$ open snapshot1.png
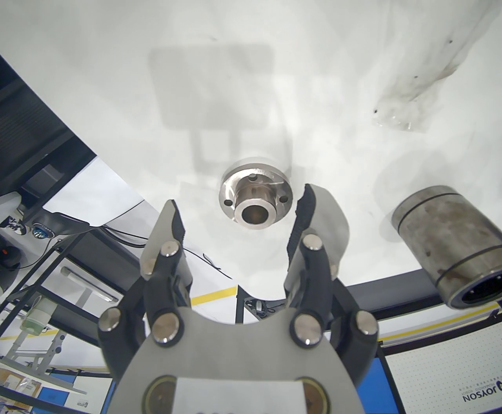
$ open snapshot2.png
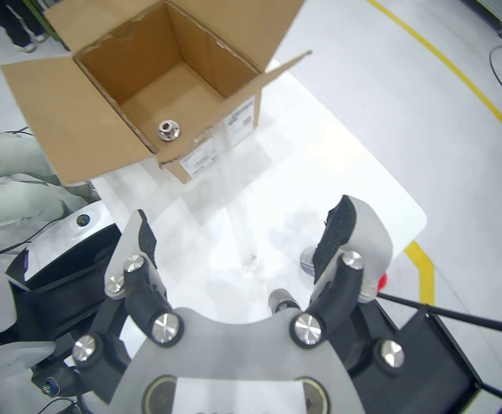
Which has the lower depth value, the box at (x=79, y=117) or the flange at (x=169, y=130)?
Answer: box
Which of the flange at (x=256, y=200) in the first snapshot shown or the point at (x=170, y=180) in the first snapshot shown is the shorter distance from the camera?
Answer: flange at (x=256, y=200) in the first snapshot shown
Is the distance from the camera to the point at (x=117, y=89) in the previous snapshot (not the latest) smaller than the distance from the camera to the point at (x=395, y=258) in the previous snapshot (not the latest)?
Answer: yes
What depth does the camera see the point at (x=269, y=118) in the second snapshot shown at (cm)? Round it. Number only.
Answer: 48
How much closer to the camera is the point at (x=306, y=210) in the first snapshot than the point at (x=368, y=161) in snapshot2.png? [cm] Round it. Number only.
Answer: 35
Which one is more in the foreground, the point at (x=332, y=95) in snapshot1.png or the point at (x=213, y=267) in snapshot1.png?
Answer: point at (x=332, y=95) in snapshot1.png
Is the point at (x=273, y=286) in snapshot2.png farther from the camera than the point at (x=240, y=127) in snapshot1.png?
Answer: yes
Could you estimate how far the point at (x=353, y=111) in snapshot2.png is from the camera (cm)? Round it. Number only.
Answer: 124
